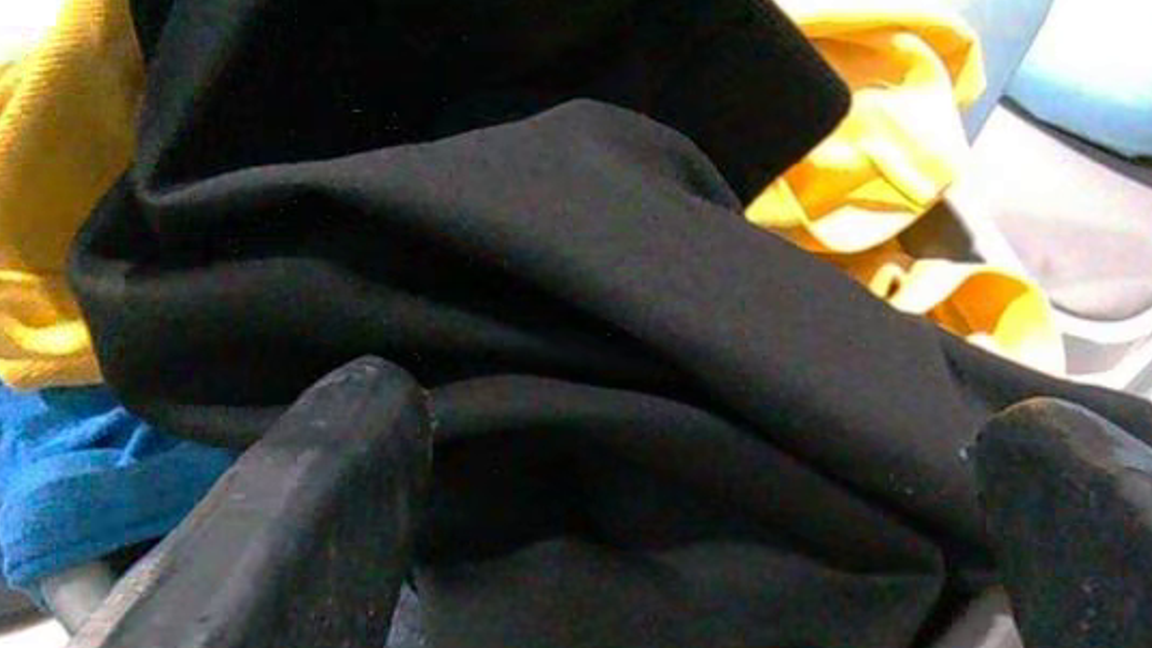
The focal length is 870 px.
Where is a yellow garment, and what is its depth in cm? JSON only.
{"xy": [989, 306], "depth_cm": 29.0}
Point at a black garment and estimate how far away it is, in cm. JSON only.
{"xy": [696, 431], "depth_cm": 16.0}
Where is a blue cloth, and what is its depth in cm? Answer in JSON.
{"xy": [65, 481], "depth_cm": 21.2}
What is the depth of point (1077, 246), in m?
0.608
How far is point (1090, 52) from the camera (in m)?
0.646
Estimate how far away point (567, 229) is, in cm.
15.1
